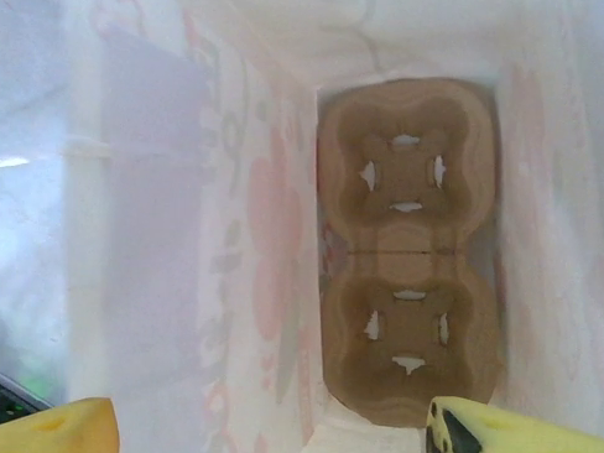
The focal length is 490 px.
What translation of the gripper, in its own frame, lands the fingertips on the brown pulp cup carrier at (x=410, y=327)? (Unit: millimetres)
Shift 97 mm right, 127 mm down and 202 mm forward.
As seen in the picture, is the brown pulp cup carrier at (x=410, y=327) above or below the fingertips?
In the picture, the brown pulp cup carrier at (x=410, y=327) is above the fingertips.
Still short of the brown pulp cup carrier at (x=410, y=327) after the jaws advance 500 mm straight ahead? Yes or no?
No.
